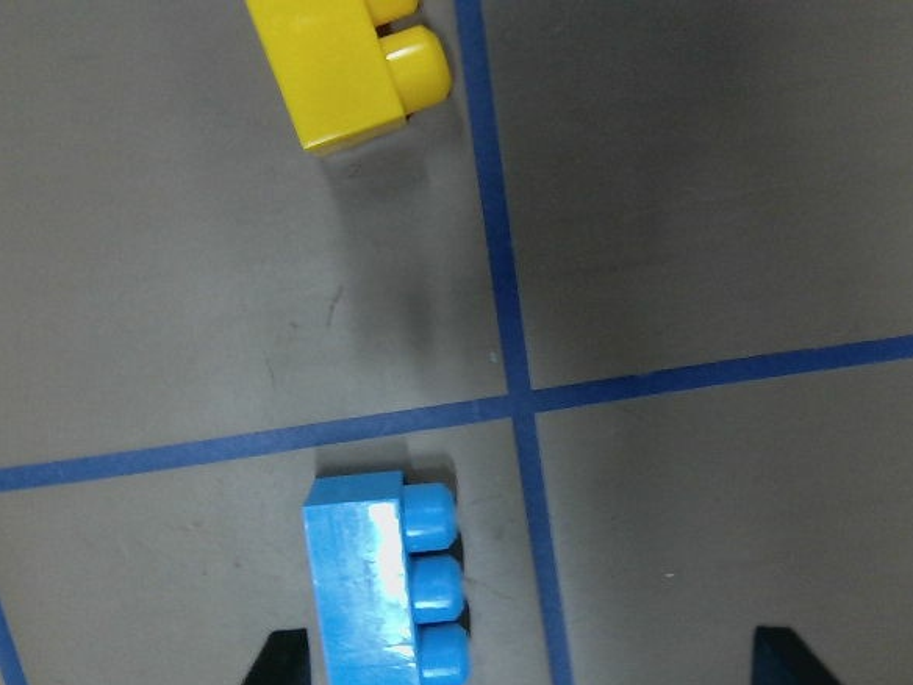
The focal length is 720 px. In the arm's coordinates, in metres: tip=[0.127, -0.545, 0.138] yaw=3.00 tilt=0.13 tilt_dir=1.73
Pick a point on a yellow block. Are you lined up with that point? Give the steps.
Yellow block: pixel (354, 82)
Going straight down, the gripper lands at: (494, 441)
Offset right in the image ≈ -0.046 m
Offset up in the image ≈ 0.134 m
Image right, in the arm's axes = (cos(yaw), sin(yaw)) = (cos(3.00), sin(3.00)) = (-0.990, 0.141)
Image up, in the arm's axes = (-sin(yaw), cos(yaw)) = (-0.141, -0.990)
Move = offset right × image right + offset up × image up = -0.046 × (-0.990, 0.141) + 0.134 × (-0.141, -0.990) = (0.027, -0.139) m
Target = tip + move = (0.127, -0.545) + (0.027, -0.139) = (0.154, -0.684) m
Length of the move = √(0.027² + (-0.139)²) = 0.142 m
Lined up (within 0.02 m)? 0.142 ≥ 0.02, so no
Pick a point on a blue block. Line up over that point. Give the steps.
Blue block: pixel (388, 595)
Going straight down, the gripper lands at: (494, 441)
Offset right in the image ≈ -0.042 m
Offset up in the image ≈ -0.051 m
Image right, in the arm's axes = (cos(yaw), sin(yaw)) = (cos(3.00), sin(3.00)) = (-0.990, 0.141)
Image up, in the arm's axes = (-sin(yaw), cos(yaw)) = (-0.141, -0.990)
Move = offset right × image right + offset up × image up = -0.042 × (-0.990, 0.141) + (-0.051) × (-0.141, -0.990) = (0.049, 0.045) m
Target = tip + move = (0.127, -0.545) + (0.049, 0.045) = (0.176, -0.500) m
Length of the move = √(0.049² + 0.045²) = 0.067 m
Lined up before the move (within 0.02 m)? 0.067 ≥ 0.02, so no
